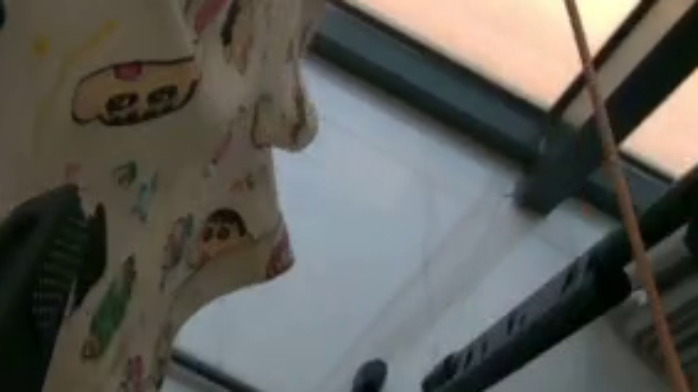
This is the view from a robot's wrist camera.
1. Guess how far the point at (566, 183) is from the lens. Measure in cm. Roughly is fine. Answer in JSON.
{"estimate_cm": 123}
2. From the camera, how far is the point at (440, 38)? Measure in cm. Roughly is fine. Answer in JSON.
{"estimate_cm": 128}
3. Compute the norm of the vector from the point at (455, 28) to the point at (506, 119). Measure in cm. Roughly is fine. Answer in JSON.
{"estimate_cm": 17}
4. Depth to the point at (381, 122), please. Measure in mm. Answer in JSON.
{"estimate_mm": 1278}
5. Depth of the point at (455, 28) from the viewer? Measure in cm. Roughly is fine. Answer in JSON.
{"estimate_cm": 126}
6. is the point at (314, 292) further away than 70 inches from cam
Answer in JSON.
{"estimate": false}
